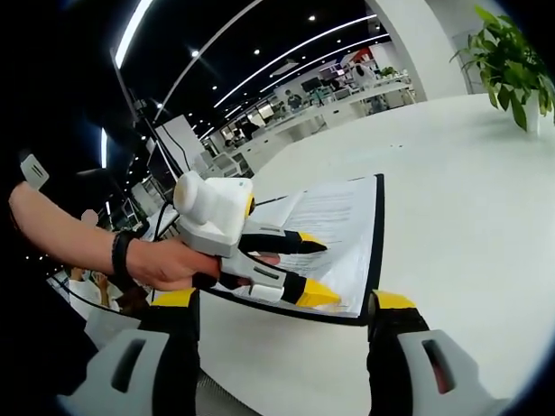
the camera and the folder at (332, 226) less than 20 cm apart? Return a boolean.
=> false
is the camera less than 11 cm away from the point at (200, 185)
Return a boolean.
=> false
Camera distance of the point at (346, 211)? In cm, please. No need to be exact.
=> 32 cm
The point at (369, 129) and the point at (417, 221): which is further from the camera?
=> the point at (369, 129)
